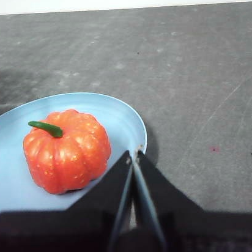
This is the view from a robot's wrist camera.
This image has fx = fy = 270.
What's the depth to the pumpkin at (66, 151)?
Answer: 234 mm
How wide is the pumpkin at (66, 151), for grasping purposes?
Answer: 74 mm
